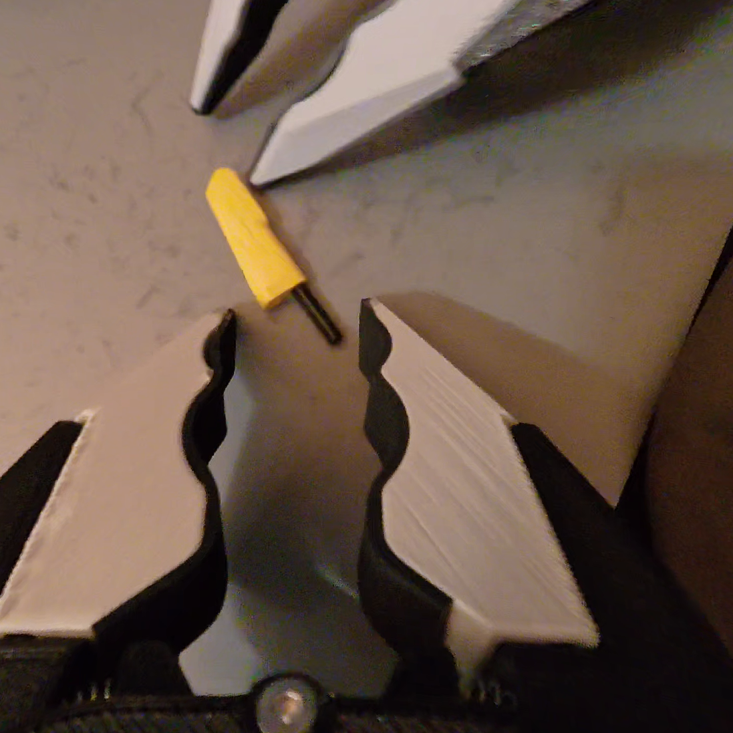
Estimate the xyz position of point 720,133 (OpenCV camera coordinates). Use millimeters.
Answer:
(113, -76, 193)

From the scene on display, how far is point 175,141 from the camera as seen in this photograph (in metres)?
0.163

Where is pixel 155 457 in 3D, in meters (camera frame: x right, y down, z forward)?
(-0.035, 0.015, 0.083)

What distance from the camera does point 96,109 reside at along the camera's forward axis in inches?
6.33

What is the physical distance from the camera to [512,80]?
187 mm

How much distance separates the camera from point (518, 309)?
167 mm

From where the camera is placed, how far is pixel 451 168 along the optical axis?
0.575 ft

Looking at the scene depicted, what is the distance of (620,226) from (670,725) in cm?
15.1

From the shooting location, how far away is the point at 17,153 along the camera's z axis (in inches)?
6.03

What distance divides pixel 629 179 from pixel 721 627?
0.422 feet

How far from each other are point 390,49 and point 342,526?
119mm

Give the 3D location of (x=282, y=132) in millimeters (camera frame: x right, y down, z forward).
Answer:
(-24, -63, 144)

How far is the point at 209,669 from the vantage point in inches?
5.10

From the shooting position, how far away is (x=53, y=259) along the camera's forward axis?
0.483 ft

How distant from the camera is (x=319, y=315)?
0.501 ft
